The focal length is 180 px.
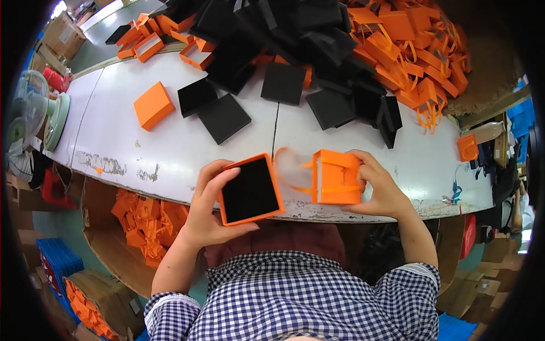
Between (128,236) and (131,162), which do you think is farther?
(128,236)

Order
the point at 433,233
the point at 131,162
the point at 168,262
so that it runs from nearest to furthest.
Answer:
the point at 168,262 → the point at 131,162 → the point at 433,233

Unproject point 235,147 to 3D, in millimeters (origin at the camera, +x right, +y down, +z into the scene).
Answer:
(-75, -38, 345)

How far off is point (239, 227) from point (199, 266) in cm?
49.9

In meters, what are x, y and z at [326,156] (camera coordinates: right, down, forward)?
(0.091, -0.016, 0.293)

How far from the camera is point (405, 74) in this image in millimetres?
334

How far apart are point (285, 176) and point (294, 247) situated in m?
0.17

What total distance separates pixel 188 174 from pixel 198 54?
12.74 inches

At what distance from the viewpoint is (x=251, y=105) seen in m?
0.36

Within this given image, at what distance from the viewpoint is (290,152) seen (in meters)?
0.34

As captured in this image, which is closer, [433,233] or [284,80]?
[284,80]

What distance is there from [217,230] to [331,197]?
19.2 cm

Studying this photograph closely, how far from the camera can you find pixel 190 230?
0.790 ft

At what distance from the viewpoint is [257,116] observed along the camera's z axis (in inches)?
13.96

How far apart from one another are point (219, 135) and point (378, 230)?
2.083ft

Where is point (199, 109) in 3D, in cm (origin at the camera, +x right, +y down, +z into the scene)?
(-15.5, -11.8, 32.8)

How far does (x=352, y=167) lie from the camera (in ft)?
0.97

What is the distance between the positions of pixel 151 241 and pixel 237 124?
67.6 cm

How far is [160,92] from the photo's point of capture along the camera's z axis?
309mm

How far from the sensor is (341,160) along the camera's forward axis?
11.69 inches

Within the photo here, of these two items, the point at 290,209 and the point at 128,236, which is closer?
the point at 290,209

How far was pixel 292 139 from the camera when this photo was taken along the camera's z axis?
0.35 meters

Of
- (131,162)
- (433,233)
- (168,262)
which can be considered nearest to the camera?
(168,262)
